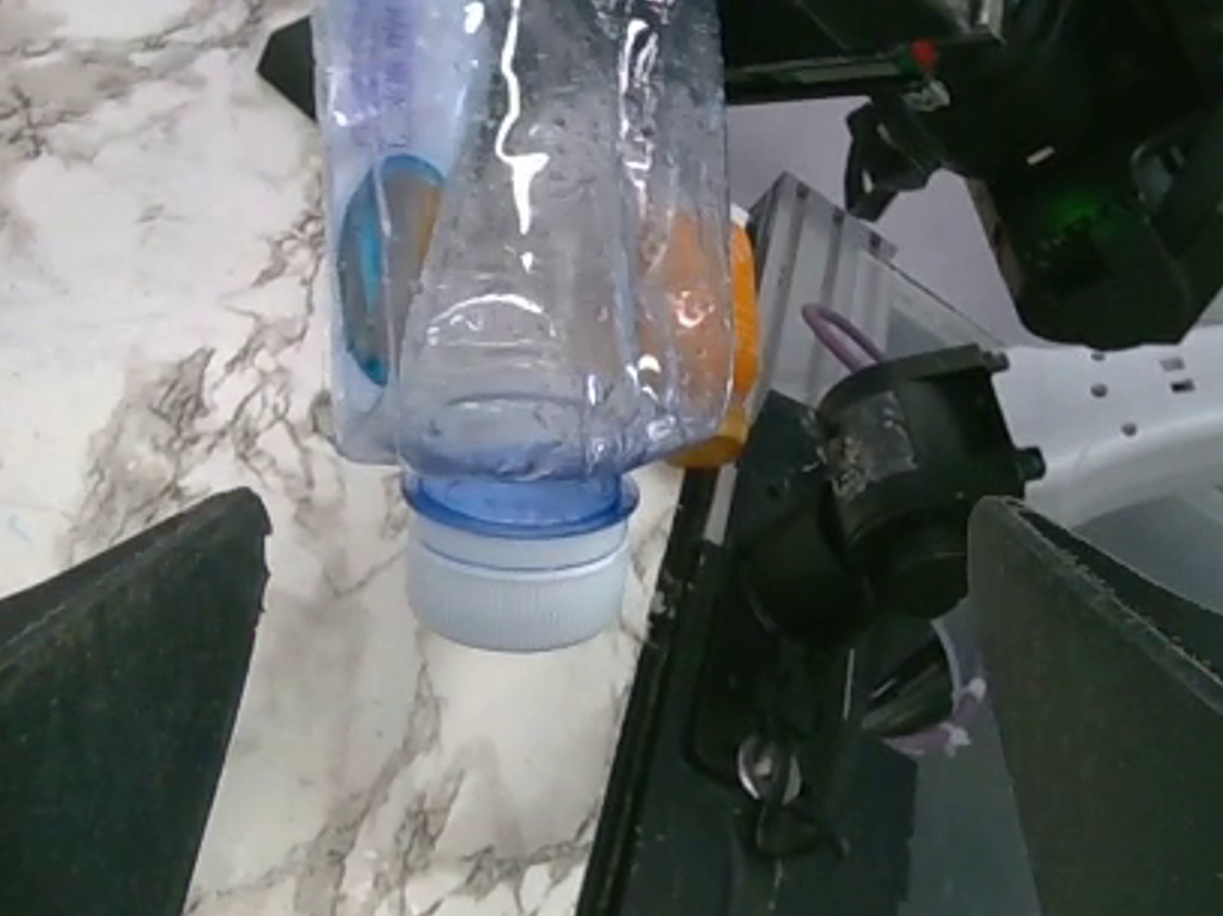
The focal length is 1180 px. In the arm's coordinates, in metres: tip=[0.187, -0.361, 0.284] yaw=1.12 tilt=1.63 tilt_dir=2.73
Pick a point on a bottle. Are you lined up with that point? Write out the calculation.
Bottle: pixel (521, 88)
Going straight down, the gripper lands at: (583, 557)
Gap right in the picture ≈ -0.031 m
Gap up in the picture ≈ 0.035 m
Picture right, in the arm's axes = (cos(yaw), sin(yaw)) = (cos(1.12), sin(1.12)) = (0.436, 0.900)
Picture up, in the arm's axes = (-sin(yaw), cos(yaw)) = (-0.900, 0.436)
Move = gap right · picture right + gap up · picture up = -0.031 · (0.436, 0.900) + 0.035 · (-0.900, 0.436) = (-0.045, -0.013) m
New position = tip + move = (0.187, -0.361) + (-0.045, -0.013) = (0.142, -0.374) m
Distance to move = √((-0.045)² + (-0.013)²) = 0.047 m
Lined up (within 0.02 m)? 0.047 ≥ 0.02, so no
